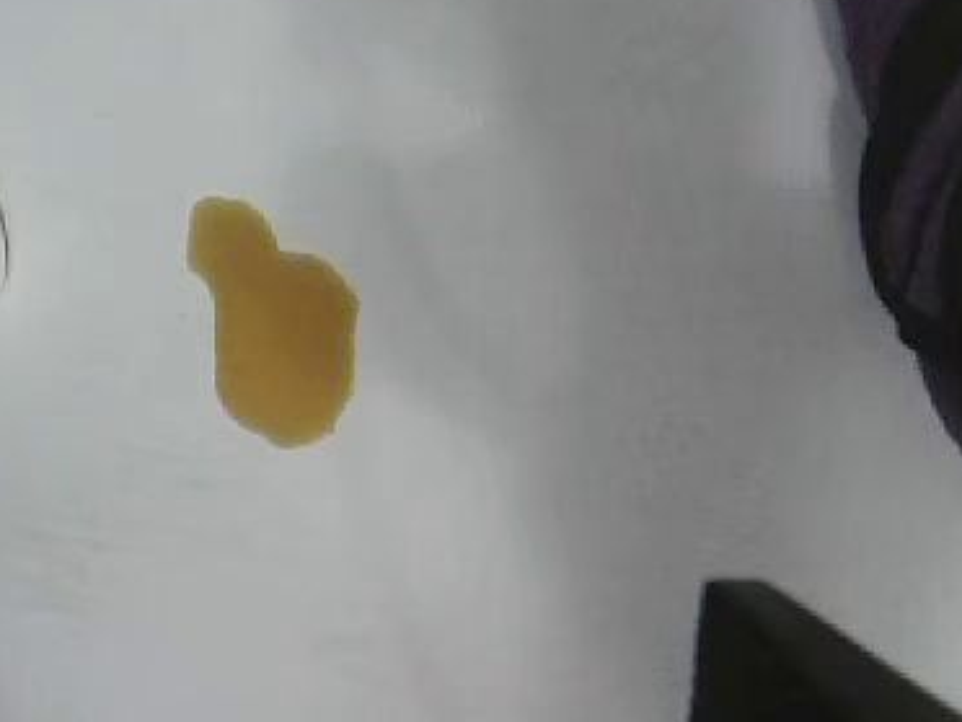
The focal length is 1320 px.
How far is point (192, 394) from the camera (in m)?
0.398
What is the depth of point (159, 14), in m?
0.397
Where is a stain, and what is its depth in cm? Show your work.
Position in the image: (288, 311)
Edge pixels: (258, 211), (310, 444)
Apparent span = √((310 − 258)² + (444 − 211)²) = 239 px
Actual span ≈ 6.8 cm
Depth = focal length × actual span ÷ apparent span = 1320 × 6.8 ÷ 239 = 37.6 cm
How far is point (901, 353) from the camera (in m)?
0.269
